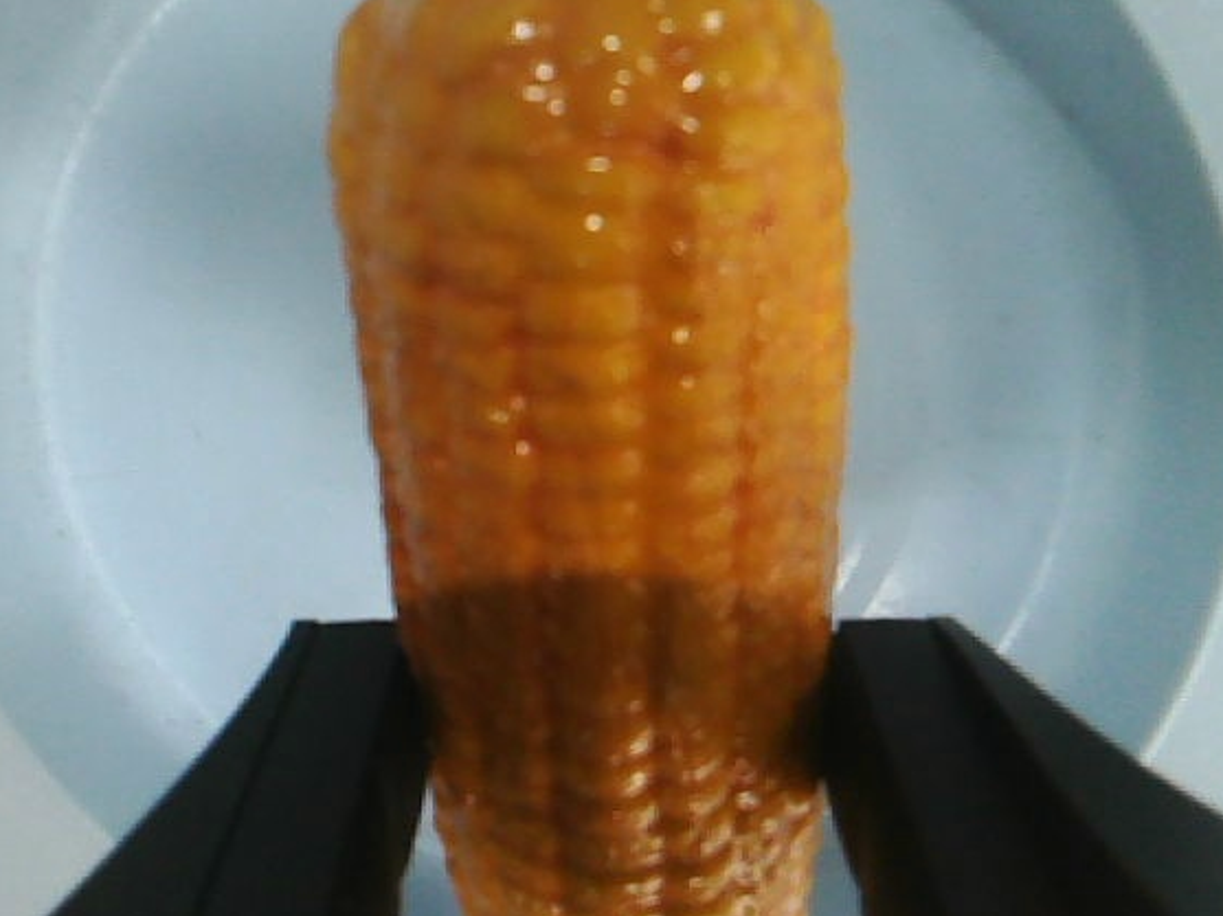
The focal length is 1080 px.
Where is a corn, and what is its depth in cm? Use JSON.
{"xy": [580, 350], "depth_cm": 8.4}
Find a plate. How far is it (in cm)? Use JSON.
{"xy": [1052, 350], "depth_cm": 14.6}
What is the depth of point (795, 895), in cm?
11.7
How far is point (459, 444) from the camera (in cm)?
9.0
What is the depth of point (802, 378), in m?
0.092
